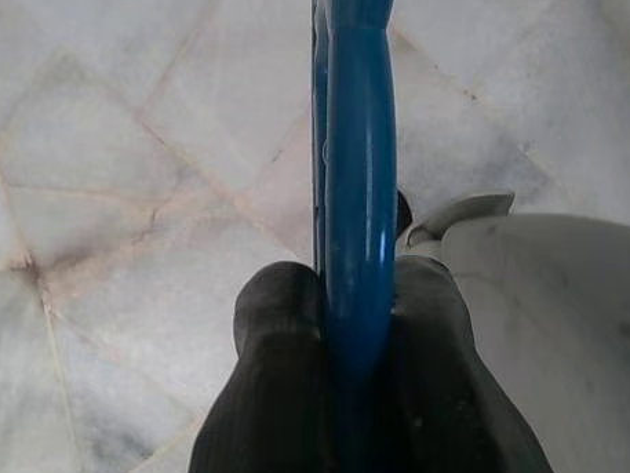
Checking the spot at pixel (11, 88) against the spot at pixel (371, 142), the farther from the camera turns out to be the spot at pixel (11, 88).
Seen from the camera, the pale marble floor at (62, 148) lies at a depth of 60.3 cm.
The real-world distance between the spot at pixel (374, 224) and the pale marble floor at (62, 148) is approximately 61.1 cm.
Along the camera's viewing axis, the spot at pixel (374, 224) is 6.9 cm out.
By my estimate, the spot at pixel (57, 117) is 60.0 cm from the camera.
From the lens, the spot at pixel (443, 131) is about 59.1 cm away.
